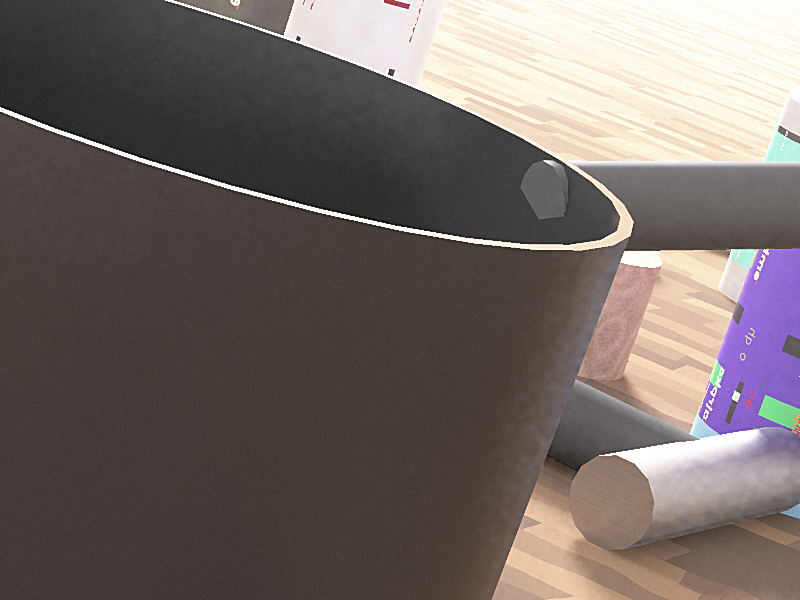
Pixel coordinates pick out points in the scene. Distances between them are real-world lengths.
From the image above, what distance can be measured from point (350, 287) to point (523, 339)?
49mm

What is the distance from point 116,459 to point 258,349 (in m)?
0.034

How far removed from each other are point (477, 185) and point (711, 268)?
21.85 inches

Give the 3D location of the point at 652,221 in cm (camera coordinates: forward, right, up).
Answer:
(64.0, 6.0, 1.9)

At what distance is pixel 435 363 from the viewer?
20.47 inches

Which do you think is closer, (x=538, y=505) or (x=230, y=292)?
(x=230, y=292)

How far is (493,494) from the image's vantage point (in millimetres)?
555

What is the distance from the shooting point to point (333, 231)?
1.632 feet

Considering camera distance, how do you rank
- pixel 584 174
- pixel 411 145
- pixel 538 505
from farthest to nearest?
pixel 538 505
pixel 411 145
pixel 584 174

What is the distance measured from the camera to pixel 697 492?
30.00 inches

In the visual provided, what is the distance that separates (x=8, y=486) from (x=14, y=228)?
0.164 ft

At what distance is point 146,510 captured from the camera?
0.507 metres

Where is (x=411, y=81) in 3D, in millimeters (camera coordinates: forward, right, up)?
(975, 4, 80)

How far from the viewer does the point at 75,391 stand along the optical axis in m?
0.500

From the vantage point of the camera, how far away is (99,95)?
26.76 inches

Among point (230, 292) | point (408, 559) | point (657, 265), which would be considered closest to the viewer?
point (230, 292)

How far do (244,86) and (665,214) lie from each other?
0.116 m

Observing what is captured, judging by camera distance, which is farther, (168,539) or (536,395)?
(536,395)

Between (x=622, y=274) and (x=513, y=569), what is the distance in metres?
0.235

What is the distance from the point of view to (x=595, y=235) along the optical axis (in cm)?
60.8

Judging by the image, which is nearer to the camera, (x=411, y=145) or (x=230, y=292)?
(x=230, y=292)

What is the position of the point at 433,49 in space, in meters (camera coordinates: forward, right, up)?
(1.579, 0.020, 0.148)

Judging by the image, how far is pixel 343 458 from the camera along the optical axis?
20.36 inches
